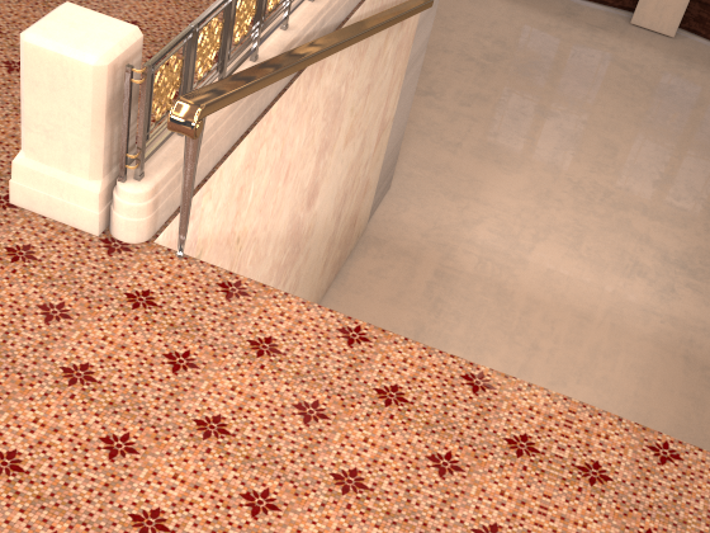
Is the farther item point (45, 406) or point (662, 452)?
point (662, 452)

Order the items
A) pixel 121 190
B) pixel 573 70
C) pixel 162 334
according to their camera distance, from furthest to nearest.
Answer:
pixel 573 70
pixel 121 190
pixel 162 334

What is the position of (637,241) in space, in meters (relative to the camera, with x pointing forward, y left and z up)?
(11.69, -2.88, 0.23)

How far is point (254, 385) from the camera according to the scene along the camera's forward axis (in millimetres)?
4453

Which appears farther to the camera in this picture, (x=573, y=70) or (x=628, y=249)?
(x=573, y=70)

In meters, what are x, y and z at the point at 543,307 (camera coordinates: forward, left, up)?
(10.45, -1.74, -0.39)

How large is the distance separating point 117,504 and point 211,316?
112cm

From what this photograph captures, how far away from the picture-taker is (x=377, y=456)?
427 cm

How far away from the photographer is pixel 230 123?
5.69 meters

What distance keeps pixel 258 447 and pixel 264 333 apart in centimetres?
67

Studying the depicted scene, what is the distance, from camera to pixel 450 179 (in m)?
11.9

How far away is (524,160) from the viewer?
41.1ft

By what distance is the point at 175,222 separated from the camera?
5279mm

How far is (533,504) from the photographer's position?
4.23 metres

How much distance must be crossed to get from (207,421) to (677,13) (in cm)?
1306

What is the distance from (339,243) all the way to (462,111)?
3.97m

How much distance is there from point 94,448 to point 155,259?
1.18 metres

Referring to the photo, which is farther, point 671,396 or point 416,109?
point 416,109

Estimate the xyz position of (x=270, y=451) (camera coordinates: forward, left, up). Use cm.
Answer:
(418, 32, -69)

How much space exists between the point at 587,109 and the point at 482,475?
10.1 metres

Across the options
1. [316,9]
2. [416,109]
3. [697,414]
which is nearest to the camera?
[316,9]

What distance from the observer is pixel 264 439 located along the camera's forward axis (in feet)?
13.9

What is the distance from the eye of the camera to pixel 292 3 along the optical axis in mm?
6682
